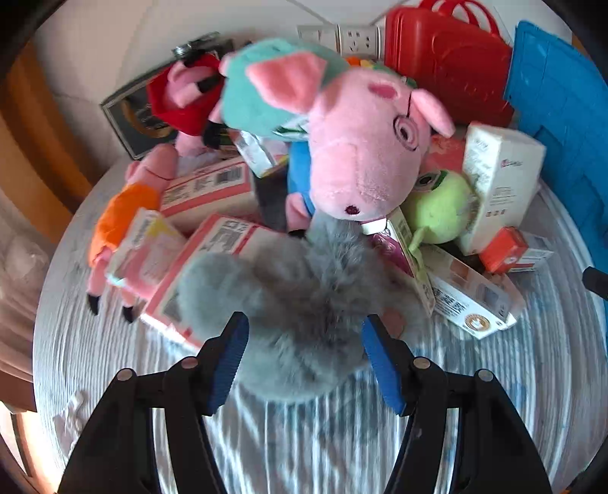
pink pig plush pixel	(361, 152)
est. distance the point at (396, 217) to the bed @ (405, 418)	not in frame
the point at (374, 187)-the point at (426, 80) closer to camera	the point at (374, 187)
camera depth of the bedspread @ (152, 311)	not in frame
